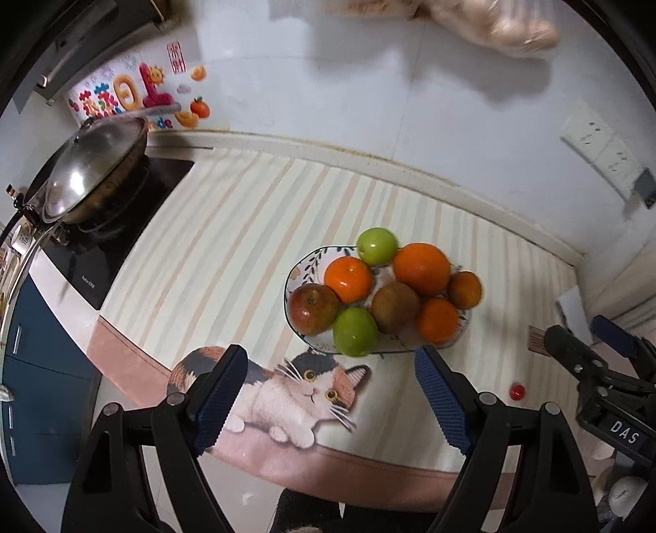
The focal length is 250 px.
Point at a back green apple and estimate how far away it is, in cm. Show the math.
Pixel: (378, 246)
Opposite edges: (377, 227), (377, 267)
Span in the image = 267 - 227 = 40 px
Physical span ≈ 5.4 cm
Distance = focal length * physical span / span in the image = 250 * 5.4 / 40 = 33.8 cm
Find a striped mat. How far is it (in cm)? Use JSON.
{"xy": [230, 229], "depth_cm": 41.2}
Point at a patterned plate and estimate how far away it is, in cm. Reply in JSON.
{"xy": [297, 267], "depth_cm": 35.5}
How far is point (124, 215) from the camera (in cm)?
39.4
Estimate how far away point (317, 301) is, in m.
0.288
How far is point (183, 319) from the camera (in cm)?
34.1
